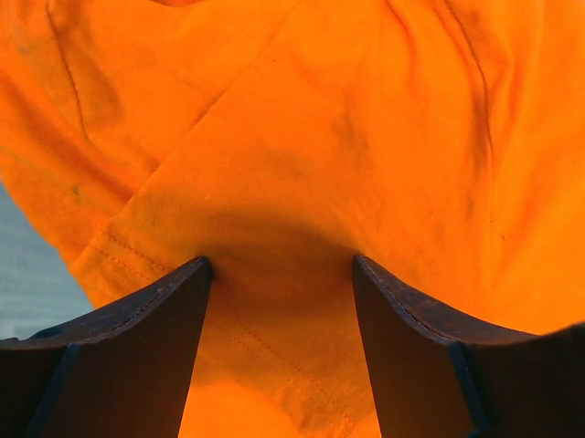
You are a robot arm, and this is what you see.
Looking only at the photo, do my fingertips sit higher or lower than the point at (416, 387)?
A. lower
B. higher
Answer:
B. higher
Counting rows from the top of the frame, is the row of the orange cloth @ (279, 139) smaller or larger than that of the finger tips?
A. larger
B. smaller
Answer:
B. smaller
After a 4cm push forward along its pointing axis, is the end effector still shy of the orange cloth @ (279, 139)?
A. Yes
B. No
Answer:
B. No
